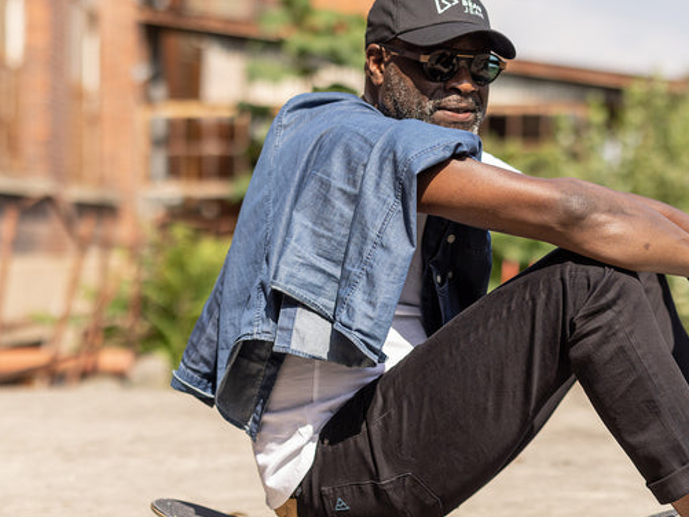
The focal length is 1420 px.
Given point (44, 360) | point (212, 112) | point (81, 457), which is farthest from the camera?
point (212, 112)

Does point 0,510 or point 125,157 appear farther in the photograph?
point 125,157

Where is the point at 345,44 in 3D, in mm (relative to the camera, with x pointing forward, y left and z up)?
(12384, -12, 1870)

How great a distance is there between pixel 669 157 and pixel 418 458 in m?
9.12

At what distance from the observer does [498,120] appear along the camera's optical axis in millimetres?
16203

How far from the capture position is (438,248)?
3.28m

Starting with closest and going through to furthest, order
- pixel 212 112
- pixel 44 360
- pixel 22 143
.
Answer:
pixel 44 360, pixel 22 143, pixel 212 112

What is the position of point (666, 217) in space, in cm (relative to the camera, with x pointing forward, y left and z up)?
(303, -70, 9)

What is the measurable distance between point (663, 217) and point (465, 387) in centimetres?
55

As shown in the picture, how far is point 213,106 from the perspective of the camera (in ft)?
55.9

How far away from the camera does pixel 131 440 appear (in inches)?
244

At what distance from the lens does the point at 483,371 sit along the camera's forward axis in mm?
2983

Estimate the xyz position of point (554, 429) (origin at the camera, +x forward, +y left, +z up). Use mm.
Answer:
(6802, -1011, -823)

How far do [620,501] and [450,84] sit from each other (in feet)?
6.55

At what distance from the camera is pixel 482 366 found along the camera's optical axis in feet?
9.79

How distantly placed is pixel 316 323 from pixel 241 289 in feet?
0.71

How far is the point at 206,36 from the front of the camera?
16990 millimetres

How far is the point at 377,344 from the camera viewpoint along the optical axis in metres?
2.91

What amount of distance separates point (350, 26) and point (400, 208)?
32.7 feet

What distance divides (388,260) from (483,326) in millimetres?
266

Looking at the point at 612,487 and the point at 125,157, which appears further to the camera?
the point at 125,157

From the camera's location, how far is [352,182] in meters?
2.94

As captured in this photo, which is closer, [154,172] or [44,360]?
[44,360]
